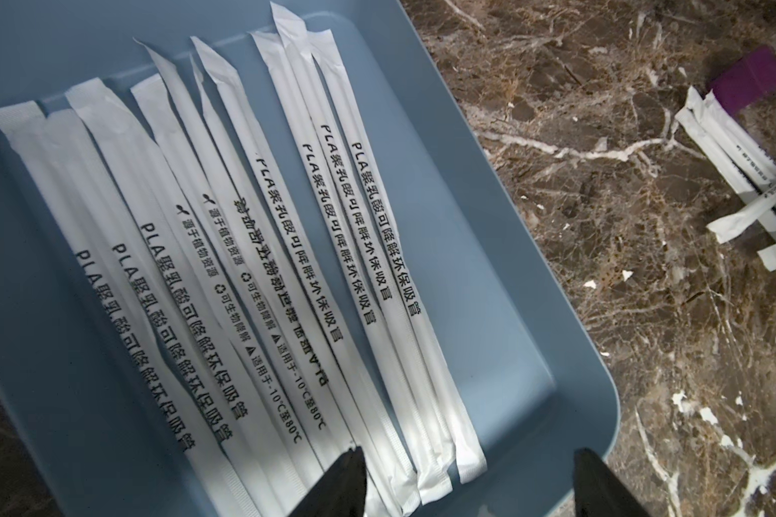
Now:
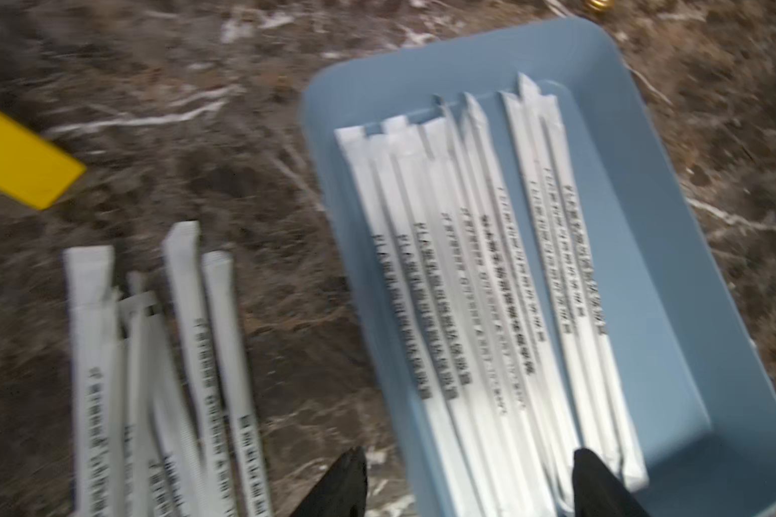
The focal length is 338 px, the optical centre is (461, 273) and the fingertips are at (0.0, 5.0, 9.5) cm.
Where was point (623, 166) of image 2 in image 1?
[418, 109]
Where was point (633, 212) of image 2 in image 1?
[440, 164]
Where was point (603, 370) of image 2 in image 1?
[422, 355]
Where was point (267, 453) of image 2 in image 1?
out of view
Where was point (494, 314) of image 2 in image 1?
[268, 322]
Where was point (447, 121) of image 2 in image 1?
[170, 80]
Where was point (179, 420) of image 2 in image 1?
out of view
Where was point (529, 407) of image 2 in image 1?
[329, 423]
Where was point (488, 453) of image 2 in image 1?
[281, 493]
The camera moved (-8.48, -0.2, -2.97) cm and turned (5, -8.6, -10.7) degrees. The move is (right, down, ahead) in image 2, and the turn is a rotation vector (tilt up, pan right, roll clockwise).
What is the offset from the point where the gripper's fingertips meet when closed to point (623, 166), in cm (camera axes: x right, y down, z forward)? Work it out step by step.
In image 1: (418, 109)
Lens distortion: small
Without the rotation = (418, 109) rotated by (-5, 8.6, 10.7) degrees = (497, 144)
Parallax in x = 497 - 623 = -126 px
Pixels from centre = 497 - 461 = 36 px
Depth = (focal length · move right - pixels from centre · move ahead) / parallax = (338 · (-8.48) - 36 · (-2.97)) / (-126) = (-2866.24 - (-106.92)) / (-126) = -2759.32 / (-126) = 21.9 cm
Right of the camera ≈ 10.5 cm
Down from the camera ≈ -6.5 cm
Offset = (right, down, depth) - fingertips = (10.5, -6.5, 21.9) - (0.0, 5.0, 9.5) = (10.5, -11.5, 12.4) cm
If I closed now, would that point be between the fingertips? no
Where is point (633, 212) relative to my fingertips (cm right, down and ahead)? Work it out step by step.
In image 1: (440, 164)
Lens distortion: small
Without the rotation = (440, 164) rotated by (-5, 8.6, 10.7) degrees = (508, 198)
Parallax in x = 508 - 633 = -125 px
Pixels from centre = 508 - 461 = 47 px
Depth = (focal length · move right - pixels from centre · move ahead) / parallax = (338 · (-8.48) - 47 · (-2.97)) / (-125) = (-2866.24 - (-139.59)) / (-125) = -2726.65 / (-125) = 21.8 cm
Right of the camera ≈ 11.1 cm
Down from the camera ≈ -3.6 cm
Offset = (right, down, depth) - fingertips = (11.1, -3.6, 21.8) - (0.0, 5.0, 9.5) = (11.1, -8.6, 12.3) cm
If I closed now, would that point be between the fingertips? no
